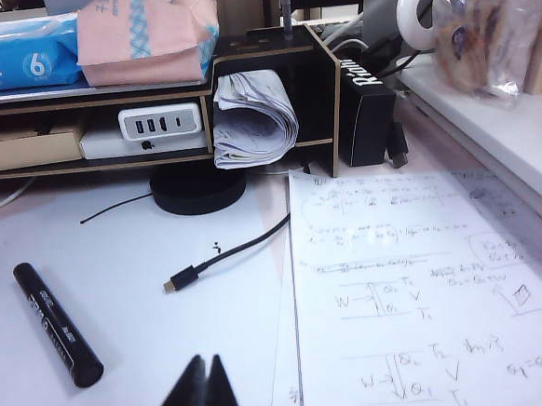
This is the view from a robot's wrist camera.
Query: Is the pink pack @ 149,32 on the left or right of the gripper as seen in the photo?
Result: left
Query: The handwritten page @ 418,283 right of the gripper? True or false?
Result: True.
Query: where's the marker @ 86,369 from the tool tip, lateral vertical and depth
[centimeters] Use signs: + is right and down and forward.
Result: -9.0, 13.9, 9.8
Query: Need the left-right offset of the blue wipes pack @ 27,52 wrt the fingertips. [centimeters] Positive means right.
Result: -19.6
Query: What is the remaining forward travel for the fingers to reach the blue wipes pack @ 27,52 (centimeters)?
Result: 32.5
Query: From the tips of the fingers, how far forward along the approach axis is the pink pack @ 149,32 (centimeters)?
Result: 32.6
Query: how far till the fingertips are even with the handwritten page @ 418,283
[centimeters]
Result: 16.9
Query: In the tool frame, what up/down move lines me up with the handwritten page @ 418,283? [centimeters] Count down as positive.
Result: 13.2
